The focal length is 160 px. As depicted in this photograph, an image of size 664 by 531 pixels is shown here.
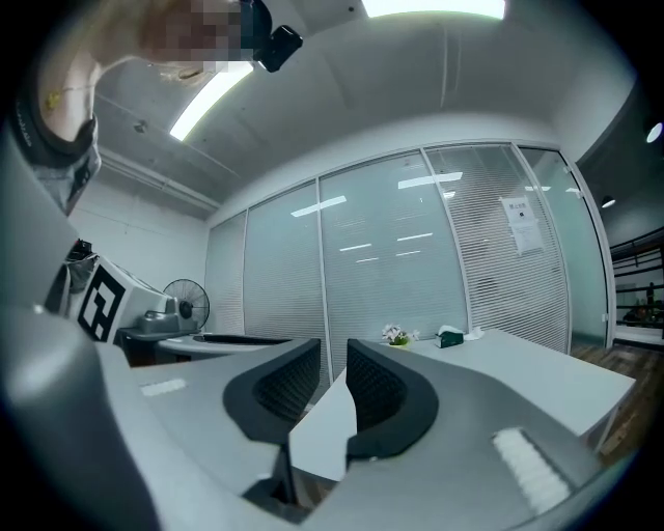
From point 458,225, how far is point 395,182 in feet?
2.074

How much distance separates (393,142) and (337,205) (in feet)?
2.936

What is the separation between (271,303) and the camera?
148.6cm

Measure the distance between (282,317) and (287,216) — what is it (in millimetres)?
1043

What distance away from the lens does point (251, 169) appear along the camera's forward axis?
6.859 feet

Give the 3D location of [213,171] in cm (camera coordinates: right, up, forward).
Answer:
(-209.1, 155.2, 206.7)

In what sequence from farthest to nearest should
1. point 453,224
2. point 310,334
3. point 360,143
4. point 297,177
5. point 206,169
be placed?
point 206,169
point 297,177
point 360,143
point 310,334
point 453,224

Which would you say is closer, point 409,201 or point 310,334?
point 409,201

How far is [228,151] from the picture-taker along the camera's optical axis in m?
2.006

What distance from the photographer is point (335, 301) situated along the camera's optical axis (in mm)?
1251

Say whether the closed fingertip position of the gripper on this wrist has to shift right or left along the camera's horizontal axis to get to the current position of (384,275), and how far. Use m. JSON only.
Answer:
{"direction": "right", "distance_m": 0.380}

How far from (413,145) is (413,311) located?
59.37 inches

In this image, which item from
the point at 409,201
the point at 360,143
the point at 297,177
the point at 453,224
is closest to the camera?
the point at 453,224

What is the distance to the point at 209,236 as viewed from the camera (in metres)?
2.244

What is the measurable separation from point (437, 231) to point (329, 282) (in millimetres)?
946

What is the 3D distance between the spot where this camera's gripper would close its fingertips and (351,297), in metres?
1.136

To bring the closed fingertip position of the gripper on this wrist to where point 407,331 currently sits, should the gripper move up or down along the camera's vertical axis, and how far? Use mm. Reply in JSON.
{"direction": "down", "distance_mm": 448}

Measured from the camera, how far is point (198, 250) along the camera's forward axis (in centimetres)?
211.4

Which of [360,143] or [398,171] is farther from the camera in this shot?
[360,143]

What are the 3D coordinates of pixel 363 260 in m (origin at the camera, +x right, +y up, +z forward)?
(0.227, 0.008, 1.227)

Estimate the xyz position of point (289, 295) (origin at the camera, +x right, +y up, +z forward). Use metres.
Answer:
(-0.421, -0.312, 1.417)

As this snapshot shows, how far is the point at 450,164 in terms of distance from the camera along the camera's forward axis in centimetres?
107.0

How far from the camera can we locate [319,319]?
4.167ft

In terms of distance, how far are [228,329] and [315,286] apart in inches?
55.24

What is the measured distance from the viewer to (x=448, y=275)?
975mm

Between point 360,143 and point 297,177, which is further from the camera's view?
point 297,177

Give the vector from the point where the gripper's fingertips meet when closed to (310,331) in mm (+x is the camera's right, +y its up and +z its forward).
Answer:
(-203, -550, 1175)
